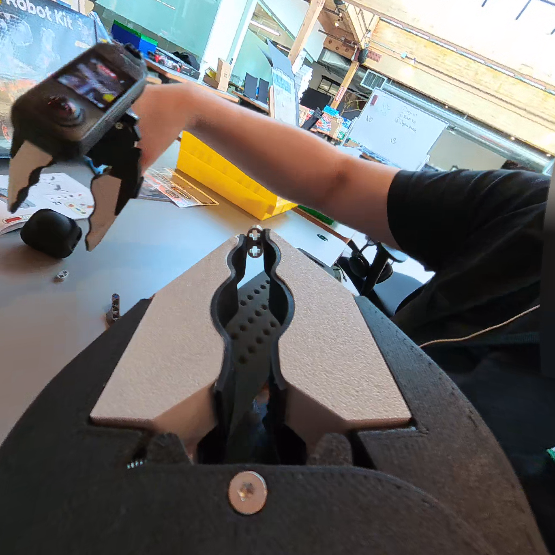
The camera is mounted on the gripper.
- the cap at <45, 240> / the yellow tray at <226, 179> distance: 0.478m
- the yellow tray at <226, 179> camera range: 0.751m
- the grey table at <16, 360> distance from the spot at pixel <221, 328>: 0.256m
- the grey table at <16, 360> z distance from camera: 0.247m
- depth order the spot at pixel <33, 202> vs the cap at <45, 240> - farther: the spot at pixel <33, 202>
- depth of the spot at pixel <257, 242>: 0.144m
